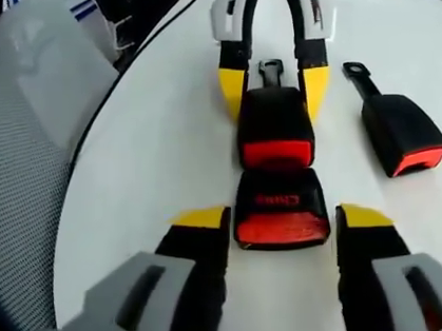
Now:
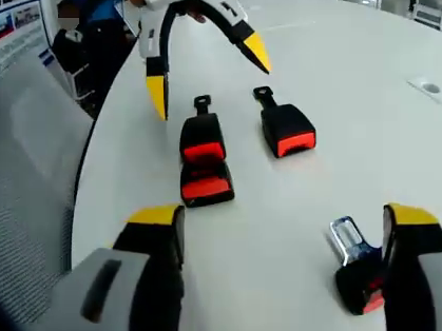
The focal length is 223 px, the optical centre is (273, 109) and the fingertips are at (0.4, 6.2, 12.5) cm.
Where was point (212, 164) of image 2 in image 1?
[294, 178]
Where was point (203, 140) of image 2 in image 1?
[280, 135]
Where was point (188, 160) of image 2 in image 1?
[252, 163]
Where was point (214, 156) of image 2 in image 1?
[299, 162]
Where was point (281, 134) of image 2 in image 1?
[402, 144]
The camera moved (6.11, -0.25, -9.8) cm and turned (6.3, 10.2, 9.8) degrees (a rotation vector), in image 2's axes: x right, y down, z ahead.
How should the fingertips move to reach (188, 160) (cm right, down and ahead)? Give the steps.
Same point in image 1: (252, 163)
Lens distortion: small
Without the rotation = (252, 163) rotated by (-6.3, -10.2, -9.8) degrees = (222, 198)
Parallax in y = 198 − 160 = 38 px
Pixels from centre = 198 − 109 = 89 px
Depth = (focal length × move down − pixels from centre × move ahead) ÷ parallax = (223 × (-0.25) − 89 × (-9.8)) ÷ 38 = (-55.75 − (-872.2)) ÷ 38 = 816.45 ÷ 38 = 21.5 cm
Right of the camera ≈ -8.8 cm
Down from the camera ≈ 5.3 cm
From the fingertips = (right, down, depth) − fingertips = (-8.8, 5.3, 21.5) − (0.4, 6.2, 12.5) = (-9.2, -0.9, 9.0) cm
Between the fingers? no
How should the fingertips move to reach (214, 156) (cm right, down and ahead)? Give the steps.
Same point in image 1: (299, 162)
Lens distortion: small
Without the rotation = (299, 162) rotated by (-6.3, -10.2, -9.8) degrees = (270, 186)
Parallax in x = 270 − 214 = 56 px
Pixels from centre = 270 − 273 = -3 px
Depth = (focal length × move right − pixels from centre × move ahead) ÷ parallax = (223 × 6.11 − (-3) × (-9.8)) ÷ 56 = (1362.53 − 29.4) ÷ 56 = 1333.13 ÷ 56 = 23.8 cm
Right of the camera ≈ -6.5 cm
Down from the camera ≈ 5.2 cm
From the fingertips = (right, down, depth) − fingertips = (-6.5, 5.2, 23.8) − (0.4, 6.2, 12.5) = (-6.9, -1.0, 11.3) cm
Between the fingers? no
